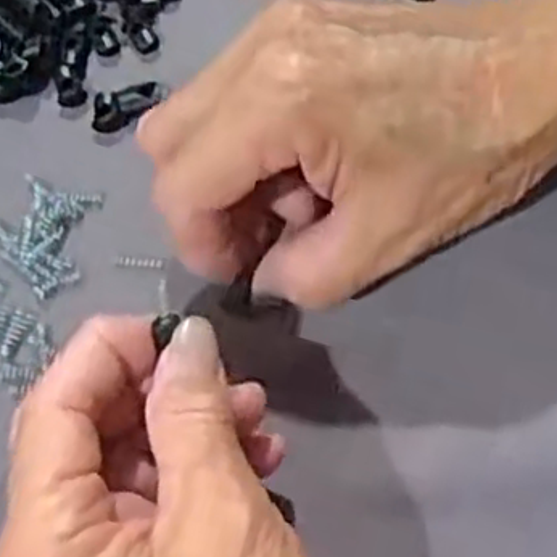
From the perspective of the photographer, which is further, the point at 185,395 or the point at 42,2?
the point at 42,2

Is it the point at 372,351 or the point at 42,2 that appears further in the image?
the point at 42,2

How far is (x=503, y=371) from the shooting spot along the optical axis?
1.001 feet

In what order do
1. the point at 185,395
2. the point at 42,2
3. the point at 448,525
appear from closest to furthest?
the point at 185,395, the point at 448,525, the point at 42,2

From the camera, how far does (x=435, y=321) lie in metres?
0.310

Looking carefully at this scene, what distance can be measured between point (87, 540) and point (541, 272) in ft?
0.559

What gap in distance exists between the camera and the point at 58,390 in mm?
238

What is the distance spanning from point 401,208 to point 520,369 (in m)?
0.076

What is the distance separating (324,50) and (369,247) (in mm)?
53

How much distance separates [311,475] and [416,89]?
0.371ft

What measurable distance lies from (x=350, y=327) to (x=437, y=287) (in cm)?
3.2

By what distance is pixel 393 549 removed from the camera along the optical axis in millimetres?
279

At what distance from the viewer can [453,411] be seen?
0.299 meters

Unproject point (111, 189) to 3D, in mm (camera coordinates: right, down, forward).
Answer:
(-55, -29, 326)

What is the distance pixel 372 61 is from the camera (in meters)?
0.252

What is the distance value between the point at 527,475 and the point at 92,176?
0.167 metres

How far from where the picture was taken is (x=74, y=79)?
342mm

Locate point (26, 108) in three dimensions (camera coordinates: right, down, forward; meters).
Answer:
(-0.087, -0.058, 0.340)

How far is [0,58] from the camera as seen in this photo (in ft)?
1.118

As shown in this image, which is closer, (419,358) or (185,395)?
(185,395)

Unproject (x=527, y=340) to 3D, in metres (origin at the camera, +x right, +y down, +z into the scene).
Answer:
(0.078, 0.019, 0.312)

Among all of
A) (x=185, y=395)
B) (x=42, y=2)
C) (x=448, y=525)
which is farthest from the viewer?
(x=42, y=2)

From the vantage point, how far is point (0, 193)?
32.7 centimetres
